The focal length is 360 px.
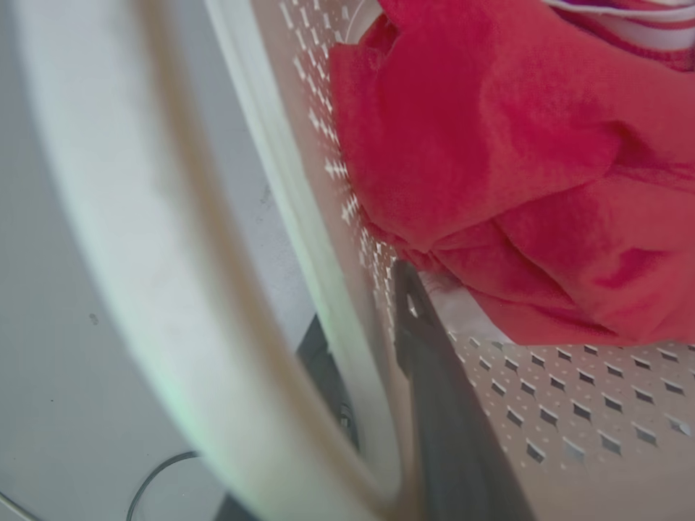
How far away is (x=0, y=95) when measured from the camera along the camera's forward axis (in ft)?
1.295

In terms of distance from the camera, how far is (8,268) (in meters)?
0.432

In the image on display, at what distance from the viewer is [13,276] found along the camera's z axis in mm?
433

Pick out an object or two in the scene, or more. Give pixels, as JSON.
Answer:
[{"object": "white side handle", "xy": [140, 253]}]

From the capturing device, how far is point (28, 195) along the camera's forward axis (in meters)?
0.413
